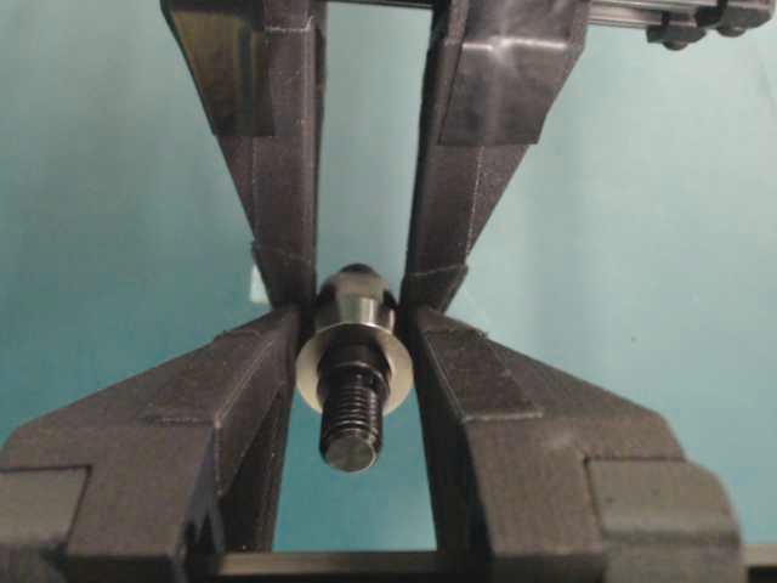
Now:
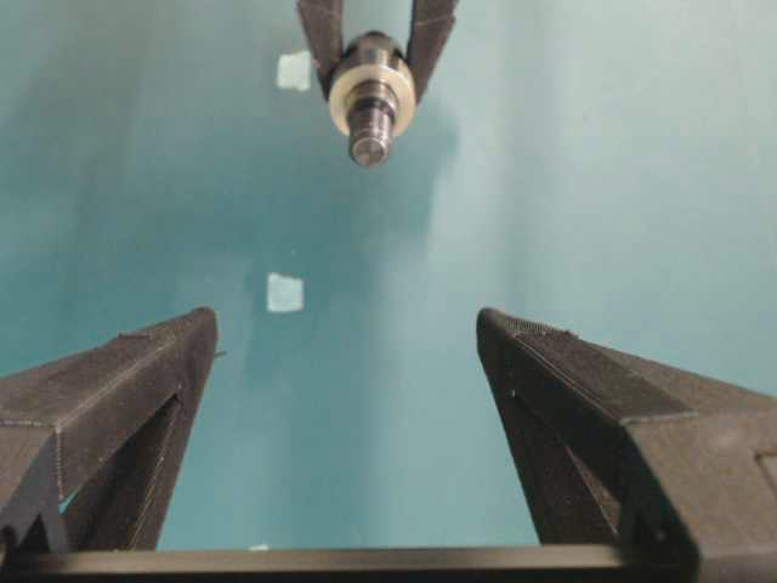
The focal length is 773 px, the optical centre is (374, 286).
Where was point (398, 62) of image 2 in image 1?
[390, 316]
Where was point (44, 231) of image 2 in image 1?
out of view
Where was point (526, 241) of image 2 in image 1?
hidden
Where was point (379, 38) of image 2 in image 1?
[365, 276]
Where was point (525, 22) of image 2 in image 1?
[540, 202]
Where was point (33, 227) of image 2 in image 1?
out of view
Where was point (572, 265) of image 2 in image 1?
hidden
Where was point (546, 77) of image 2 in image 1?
[567, 270]
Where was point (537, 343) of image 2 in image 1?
on the gripper
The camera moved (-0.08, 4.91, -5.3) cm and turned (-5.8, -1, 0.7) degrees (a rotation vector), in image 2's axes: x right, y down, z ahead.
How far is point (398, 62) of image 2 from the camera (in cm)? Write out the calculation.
Match in image 1: (390, 316)
Lens distortion: small
With the camera's turn undone = (390, 316) rotated by (5.8, 1, -0.7) degrees = (403, 237)
Disparity in y = 237 - 62 = 175 px
Pixels from centre = 237 - 286 = -49 px
Depth = (focal length * move down - pixels from centre * move ahead) / disparity = (773 * 4.91 - (-49) * (-5.3)) / 175 = (3795.43 - 259.7) / 175 = 3535.73 / 175 = 20.2 cm
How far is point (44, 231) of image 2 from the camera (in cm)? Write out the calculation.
Match in image 1: out of view, so can't triangulate
Depth by eye ≈ 25.5 cm
